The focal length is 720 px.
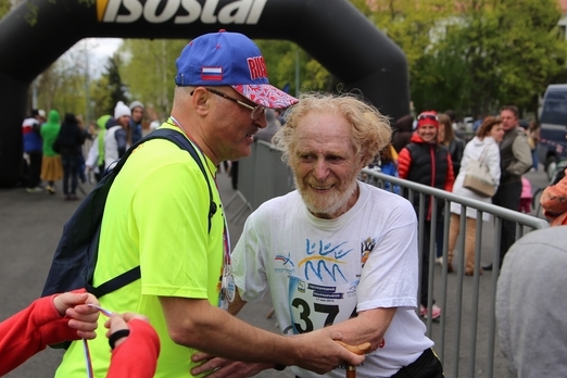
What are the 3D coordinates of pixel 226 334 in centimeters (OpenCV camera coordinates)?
(-15, 37, 180)

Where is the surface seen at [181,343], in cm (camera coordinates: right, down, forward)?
(-26, 39, 179)

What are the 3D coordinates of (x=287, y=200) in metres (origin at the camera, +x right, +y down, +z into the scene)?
(0.01, 0.04, 2.42)

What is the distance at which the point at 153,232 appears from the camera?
172 cm

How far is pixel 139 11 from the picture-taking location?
12.0m

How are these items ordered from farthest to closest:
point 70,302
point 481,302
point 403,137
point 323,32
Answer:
point 323,32 → point 403,137 → point 481,302 → point 70,302

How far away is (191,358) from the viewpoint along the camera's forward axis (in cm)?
195

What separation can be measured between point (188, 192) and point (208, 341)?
0.38 meters

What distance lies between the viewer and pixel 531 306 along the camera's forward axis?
1166mm

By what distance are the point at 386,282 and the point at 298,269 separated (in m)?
0.29

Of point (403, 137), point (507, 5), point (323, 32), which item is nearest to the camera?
point (403, 137)

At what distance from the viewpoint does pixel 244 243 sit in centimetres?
240

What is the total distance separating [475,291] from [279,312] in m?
1.15

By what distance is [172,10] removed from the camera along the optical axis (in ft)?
39.5

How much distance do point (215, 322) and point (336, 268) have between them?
555 mm

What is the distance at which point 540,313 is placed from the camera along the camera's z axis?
3.79ft

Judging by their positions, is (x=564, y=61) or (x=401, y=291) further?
(x=564, y=61)

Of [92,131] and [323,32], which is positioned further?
[92,131]

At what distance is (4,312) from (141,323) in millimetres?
5704

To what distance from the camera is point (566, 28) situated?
78099mm

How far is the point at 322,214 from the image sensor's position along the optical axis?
226cm

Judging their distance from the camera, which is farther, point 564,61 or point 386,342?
point 564,61

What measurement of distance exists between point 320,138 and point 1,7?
43.7ft
